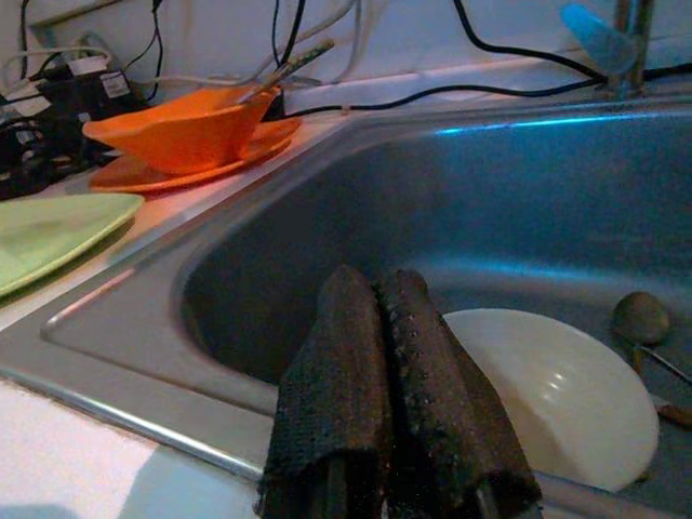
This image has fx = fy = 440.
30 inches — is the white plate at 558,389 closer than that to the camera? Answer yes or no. yes
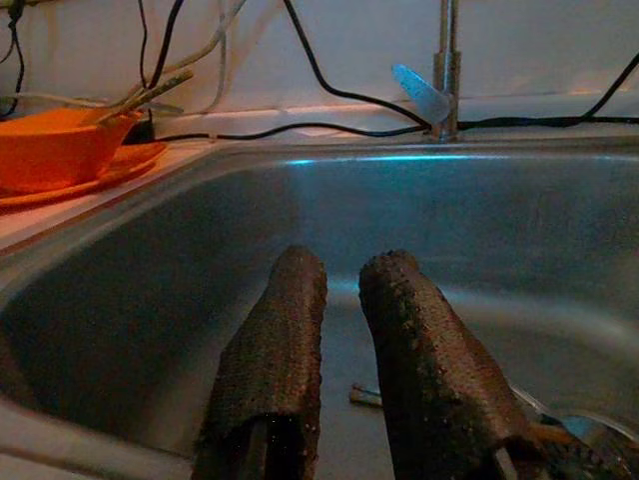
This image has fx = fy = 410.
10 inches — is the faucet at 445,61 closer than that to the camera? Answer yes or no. no
